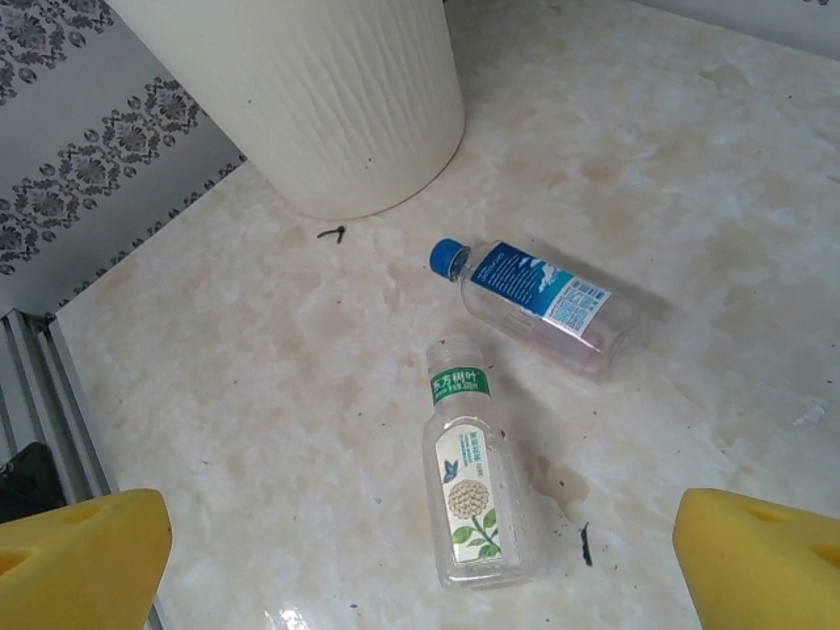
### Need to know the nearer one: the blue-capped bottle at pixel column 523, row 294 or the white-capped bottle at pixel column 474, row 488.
The white-capped bottle

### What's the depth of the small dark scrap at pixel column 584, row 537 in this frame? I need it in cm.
32.1 centimeters

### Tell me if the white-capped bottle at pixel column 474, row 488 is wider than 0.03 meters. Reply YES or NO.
YES

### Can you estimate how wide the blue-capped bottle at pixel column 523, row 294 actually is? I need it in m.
0.061 meters

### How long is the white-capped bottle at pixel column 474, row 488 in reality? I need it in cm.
16.1 centimeters

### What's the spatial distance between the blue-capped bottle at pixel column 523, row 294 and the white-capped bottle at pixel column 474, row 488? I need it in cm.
13.4 centimeters

